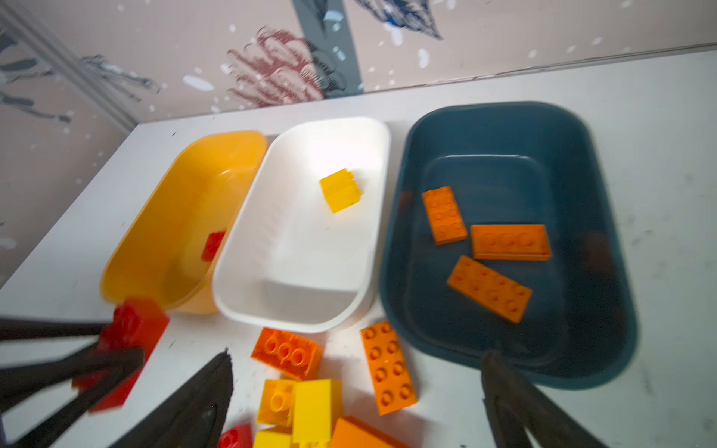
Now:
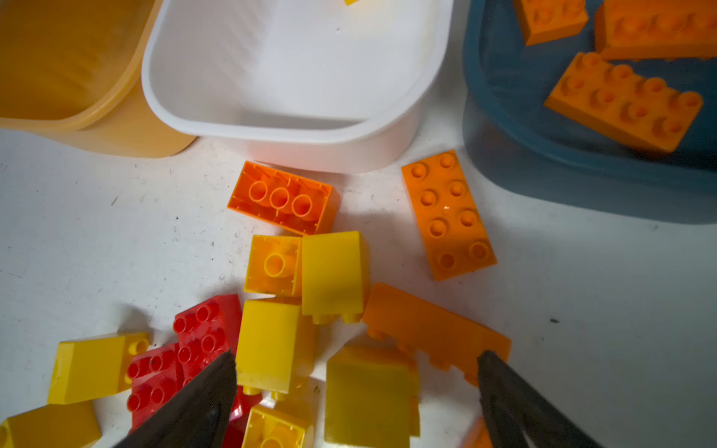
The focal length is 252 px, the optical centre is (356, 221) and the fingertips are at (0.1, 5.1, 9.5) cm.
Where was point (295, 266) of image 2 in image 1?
[290, 403]
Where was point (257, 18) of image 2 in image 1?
[279, 220]
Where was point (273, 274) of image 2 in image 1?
[276, 409]
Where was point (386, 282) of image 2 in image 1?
[351, 415]
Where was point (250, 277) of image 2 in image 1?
[261, 412]
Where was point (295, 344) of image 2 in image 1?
out of view
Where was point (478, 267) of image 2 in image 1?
[405, 406]
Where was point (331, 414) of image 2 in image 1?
out of view
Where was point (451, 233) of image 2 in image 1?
[388, 379]
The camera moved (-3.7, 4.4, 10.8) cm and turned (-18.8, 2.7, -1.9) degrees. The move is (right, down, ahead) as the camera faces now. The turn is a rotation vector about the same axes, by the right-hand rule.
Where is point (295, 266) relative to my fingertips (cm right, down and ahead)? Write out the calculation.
Match in image 1: (290, 403)
Lens distortion: small, but non-square pixels can throw off triangulation
Depth by eye ≈ 14.3 cm
Right of the camera ≈ -3.5 cm
Down from the camera ≈ 2.4 cm
From the fingertips = (right, down, depth) - fingertips = (-3.5, 2.4, 14.3) - (0.1, 5.1, 9.5) = (-3.6, -2.7, 4.8) cm
Between the fingers? no
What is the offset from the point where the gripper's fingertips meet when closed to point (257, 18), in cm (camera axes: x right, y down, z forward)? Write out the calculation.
Match in image 1: (279, 220)
Lens distortion: small, but non-square pixels can throw off triangulation
Depth by eye ≈ 20.6 cm
Right of the camera ≈ -8.1 cm
Down from the camera ≈ -15.6 cm
From the fingertips = (right, down, depth) - fingertips = (-8.1, -15.6, 20.6) - (0.1, 5.1, 9.5) = (-8.2, -20.7, 11.1) cm
Between the fingers? no
